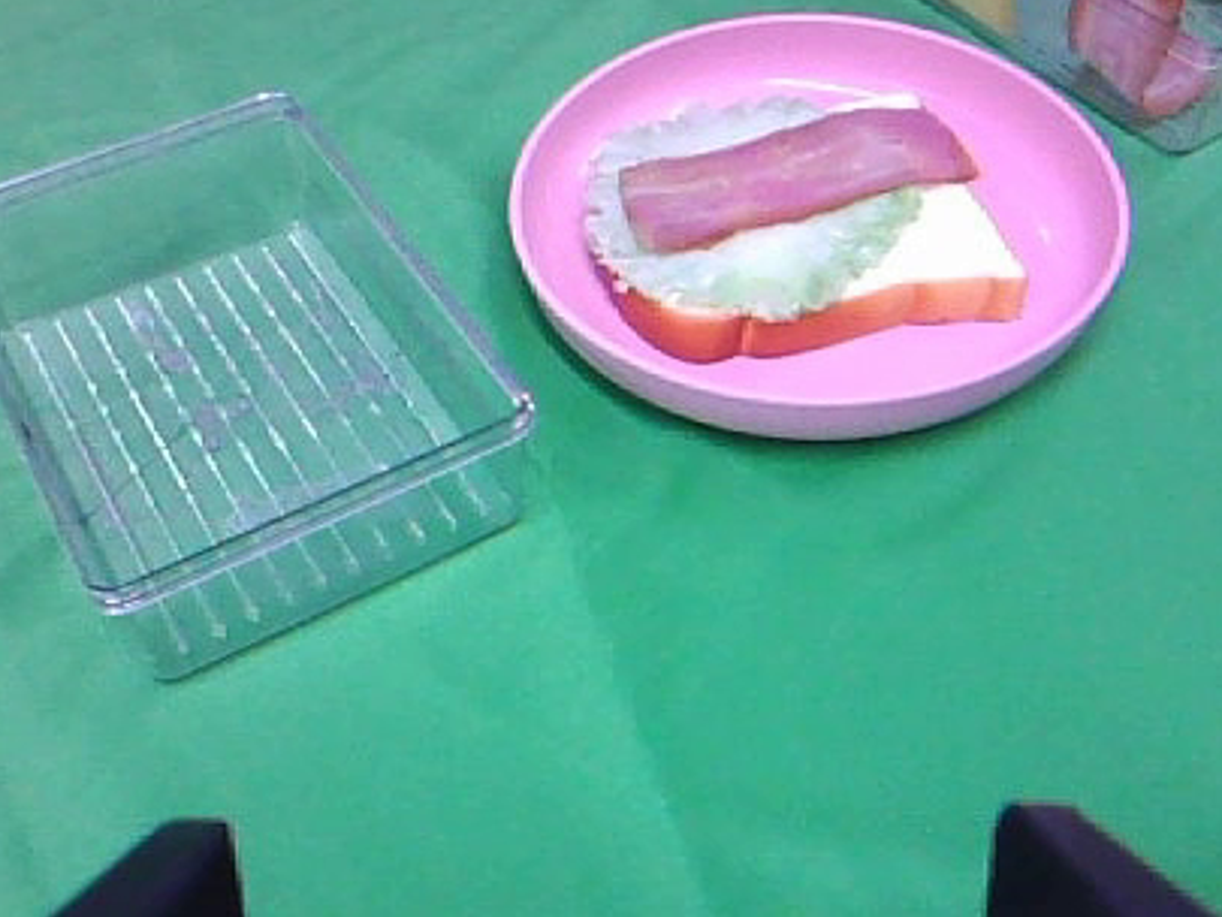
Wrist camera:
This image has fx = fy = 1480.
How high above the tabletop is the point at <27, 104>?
Roughly 0.0 centimetres.

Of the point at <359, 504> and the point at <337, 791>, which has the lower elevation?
The point at <337, 791>.

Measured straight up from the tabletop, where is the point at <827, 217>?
Roughly 2.8 centimetres.

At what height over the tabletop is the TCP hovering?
Roughly 24.1 centimetres.

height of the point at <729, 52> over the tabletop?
Roughly 2.8 centimetres.

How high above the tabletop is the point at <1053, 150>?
Roughly 2.3 centimetres.

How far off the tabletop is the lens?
Roughly 35.4 centimetres.

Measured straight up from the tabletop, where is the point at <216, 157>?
Roughly 3.6 centimetres.

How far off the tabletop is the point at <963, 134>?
Roughly 1.5 centimetres.

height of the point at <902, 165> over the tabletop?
Roughly 3.0 centimetres.

